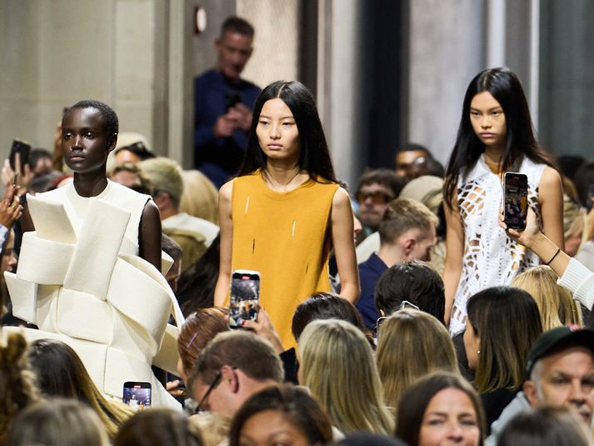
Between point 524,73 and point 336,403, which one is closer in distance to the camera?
point 336,403

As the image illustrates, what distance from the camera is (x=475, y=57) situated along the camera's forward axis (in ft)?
146

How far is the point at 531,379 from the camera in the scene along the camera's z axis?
13.0 metres

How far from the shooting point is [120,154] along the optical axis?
25.0m

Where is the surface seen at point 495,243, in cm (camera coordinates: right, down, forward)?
(94, 10, 1771)

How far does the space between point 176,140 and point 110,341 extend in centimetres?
1474

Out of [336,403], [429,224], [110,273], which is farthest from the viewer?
[429,224]

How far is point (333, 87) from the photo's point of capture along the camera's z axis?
145 feet

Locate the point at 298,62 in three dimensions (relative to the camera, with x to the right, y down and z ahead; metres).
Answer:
(0.02, -1.91, 44.41)

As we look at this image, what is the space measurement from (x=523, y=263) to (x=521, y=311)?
341 cm

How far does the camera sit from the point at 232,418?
39.1 ft

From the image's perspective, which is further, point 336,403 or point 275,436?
point 336,403

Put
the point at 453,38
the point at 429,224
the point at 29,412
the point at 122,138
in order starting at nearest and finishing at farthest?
1. the point at 29,412
2. the point at 429,224
3. the point at 122,138
4. the point at 453,38

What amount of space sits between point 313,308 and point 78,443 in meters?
5.27

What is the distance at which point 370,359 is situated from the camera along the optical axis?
42.4 ft

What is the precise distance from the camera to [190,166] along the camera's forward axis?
2997 centimetres

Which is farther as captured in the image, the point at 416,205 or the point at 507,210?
the point at 416,205

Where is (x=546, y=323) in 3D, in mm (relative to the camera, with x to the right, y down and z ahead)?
(1053, 423, 15744)

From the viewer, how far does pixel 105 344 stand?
49.7ft

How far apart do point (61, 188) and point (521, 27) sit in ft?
94.1

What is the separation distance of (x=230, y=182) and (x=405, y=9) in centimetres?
2716

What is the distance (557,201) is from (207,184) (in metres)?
7.03

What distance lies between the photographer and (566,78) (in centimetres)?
4192
